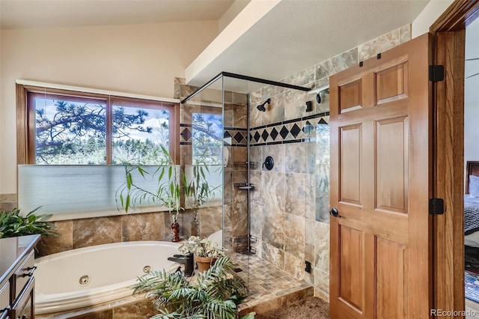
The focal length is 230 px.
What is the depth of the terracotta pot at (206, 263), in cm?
198.5
